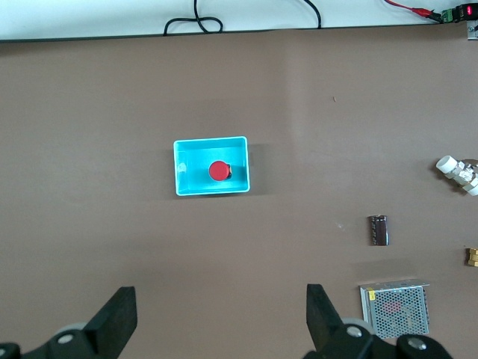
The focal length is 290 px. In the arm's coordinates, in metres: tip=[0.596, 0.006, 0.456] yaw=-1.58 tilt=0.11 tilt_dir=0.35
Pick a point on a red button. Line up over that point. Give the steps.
Red button: pixel (219, 170)
Going straight down, the gripper lands at: (245, 214)
Offset right in the image ≈ -0.045 m
Offset up in the image ≈ 0.093 m
Image right, in the arm's axes = (cos(yaw), sin(yaw)) = (cos(-1.58), sin(-1.58)) = (-0.009, -1.000)
Image up, in the arm's axes = (-sin(yaw), cos(yaw)) = (1.000, -0.009)
Move = offset right · image right + offset up · image up = -0.045 · (-0.009, -1.000) + 0.093 · (1.000, -0.009) = (0.093, 0.044) m
New position = tip + move = (0.596, 0.006) + (0.093, 0.044) = (0.689, 0.050) m
Distance to move = √(0.093² + 0.044²) = 0.103 m
Lined up before moving (within 0.02 m)? 0.103 ≥ 0.02, so no
